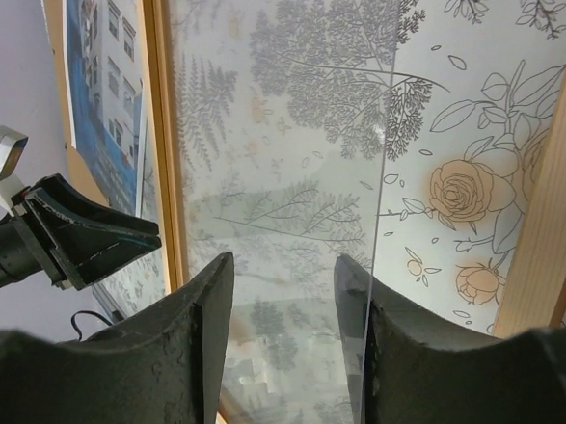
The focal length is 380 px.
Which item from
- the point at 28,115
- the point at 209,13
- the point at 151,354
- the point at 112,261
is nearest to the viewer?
the point at 151,354

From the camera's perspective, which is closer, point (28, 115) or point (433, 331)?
point (433, 331)

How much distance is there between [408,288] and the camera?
0.185 metres

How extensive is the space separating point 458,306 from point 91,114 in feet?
1.843

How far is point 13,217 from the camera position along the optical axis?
13.19 inches

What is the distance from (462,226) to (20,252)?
370 mm

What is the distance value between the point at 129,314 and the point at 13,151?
40.9 centimetres

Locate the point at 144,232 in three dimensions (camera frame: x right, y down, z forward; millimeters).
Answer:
(-139, 21, 381)

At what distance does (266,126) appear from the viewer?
246mm

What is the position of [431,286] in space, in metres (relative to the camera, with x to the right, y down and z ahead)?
(0.069, 0.035, 0.174)

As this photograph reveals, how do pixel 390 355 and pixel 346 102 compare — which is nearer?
pixel 390 355

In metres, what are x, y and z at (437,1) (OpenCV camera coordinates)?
(0.060, -0.082, 0.146)

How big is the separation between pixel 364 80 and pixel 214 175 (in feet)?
0.553

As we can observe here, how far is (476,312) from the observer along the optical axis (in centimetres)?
15.9

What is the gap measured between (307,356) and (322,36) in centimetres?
20.5

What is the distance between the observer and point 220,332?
0.119 m

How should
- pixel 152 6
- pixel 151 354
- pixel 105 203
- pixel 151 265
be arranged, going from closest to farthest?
1. pixel 151 354
2. pixel 152 6
3. pixel 151 265
4. pixel 105 203

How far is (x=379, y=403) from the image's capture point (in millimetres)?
81

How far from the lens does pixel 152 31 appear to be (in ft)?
1.043

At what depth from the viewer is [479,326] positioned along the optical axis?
0.159m

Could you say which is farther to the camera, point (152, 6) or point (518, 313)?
point (152, 6)

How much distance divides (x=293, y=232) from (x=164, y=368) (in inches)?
7.22

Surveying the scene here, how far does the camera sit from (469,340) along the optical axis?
0.065m
